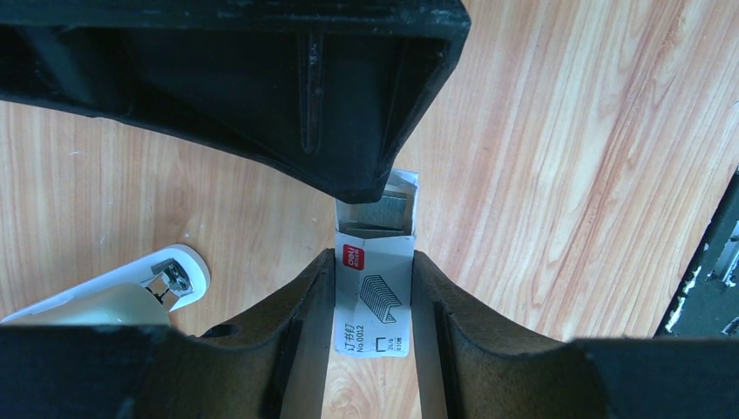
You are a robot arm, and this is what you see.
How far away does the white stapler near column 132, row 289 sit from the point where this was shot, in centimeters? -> 14.1 centimeters.
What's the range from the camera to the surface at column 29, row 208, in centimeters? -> 17.4 centimeters.
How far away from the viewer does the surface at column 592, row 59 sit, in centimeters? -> 16.6 centimeters.
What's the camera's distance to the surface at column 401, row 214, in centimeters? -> 12.6 centimeters.
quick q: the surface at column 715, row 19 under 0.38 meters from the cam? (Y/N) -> Y.
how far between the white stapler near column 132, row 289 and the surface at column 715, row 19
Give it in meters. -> 0.266 meters.
